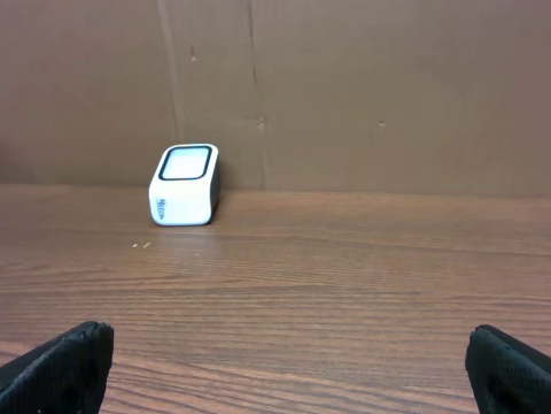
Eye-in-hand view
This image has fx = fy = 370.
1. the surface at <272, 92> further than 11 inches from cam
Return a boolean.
true
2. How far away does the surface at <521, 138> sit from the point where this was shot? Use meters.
approx. 0.531 meters
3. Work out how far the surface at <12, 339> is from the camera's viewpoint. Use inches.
approx. 14.4 inches
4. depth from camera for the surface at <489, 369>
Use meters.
approx. 0.083 meters
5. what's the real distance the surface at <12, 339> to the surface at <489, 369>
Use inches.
approx. 16.7 inches
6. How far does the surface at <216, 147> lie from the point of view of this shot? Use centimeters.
approx. 64.9 centimeters
